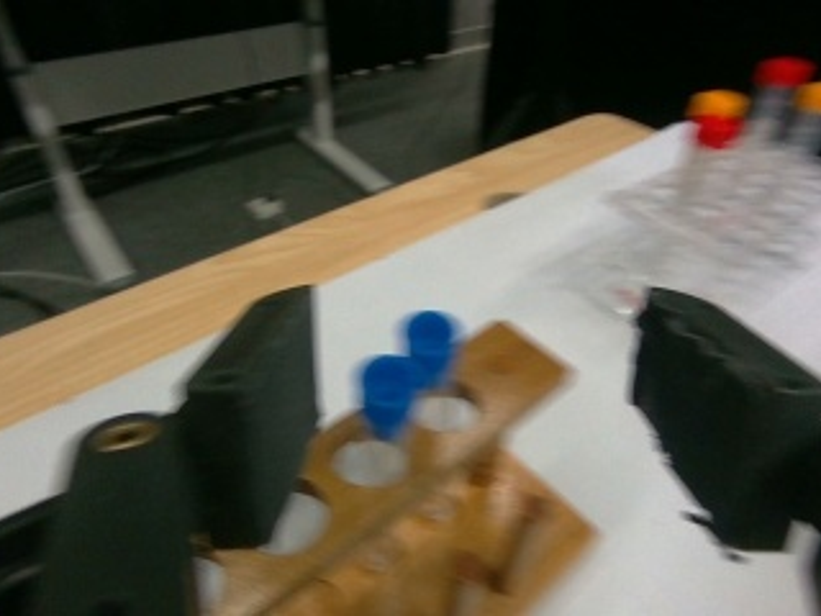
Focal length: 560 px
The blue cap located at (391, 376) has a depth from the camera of 5.6 in.
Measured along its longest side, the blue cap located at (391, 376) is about 0.8 in.
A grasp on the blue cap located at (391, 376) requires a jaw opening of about 0.5 in.
